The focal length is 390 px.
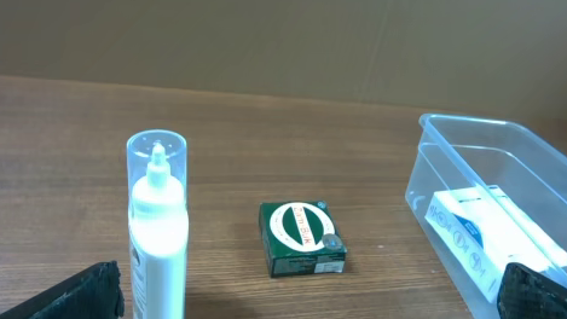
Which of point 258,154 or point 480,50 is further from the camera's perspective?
point 480,50

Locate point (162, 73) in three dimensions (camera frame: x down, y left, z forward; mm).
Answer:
(-126, 175, 582)

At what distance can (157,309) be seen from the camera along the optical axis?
0.758 feet

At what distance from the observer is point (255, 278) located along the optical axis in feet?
1.033

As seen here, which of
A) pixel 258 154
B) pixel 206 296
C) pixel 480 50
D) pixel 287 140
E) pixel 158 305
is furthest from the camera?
pixel 480 50

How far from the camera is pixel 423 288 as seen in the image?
323mm

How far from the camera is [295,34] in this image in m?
0.569

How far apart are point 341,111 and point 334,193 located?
21.5cm

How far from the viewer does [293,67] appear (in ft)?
1.958

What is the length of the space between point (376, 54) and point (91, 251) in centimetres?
46.9

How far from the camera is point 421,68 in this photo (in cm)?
62.0

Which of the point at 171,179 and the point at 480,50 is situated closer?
the point at 171,179

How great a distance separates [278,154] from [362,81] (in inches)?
9.04

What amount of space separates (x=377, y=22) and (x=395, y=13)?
0.097ft

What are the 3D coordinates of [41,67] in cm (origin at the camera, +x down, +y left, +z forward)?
(-12.8, 33.1, 55.9)

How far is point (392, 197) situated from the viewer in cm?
42.7

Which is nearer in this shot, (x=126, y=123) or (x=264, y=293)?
(x=264, y=293)

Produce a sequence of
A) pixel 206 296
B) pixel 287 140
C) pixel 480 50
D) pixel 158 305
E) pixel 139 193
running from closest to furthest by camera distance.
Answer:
pixel 139 193
pixel 158 305
pixel 206 296
pixel 287 140
pixel 480 50

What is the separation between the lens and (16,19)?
0.523m

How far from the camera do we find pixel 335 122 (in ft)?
1.858

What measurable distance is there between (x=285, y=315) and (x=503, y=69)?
0.576 metres

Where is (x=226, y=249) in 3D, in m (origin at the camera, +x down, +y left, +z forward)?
(0.075, 0.047, 0.338)

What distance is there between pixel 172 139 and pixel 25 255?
18.0cm
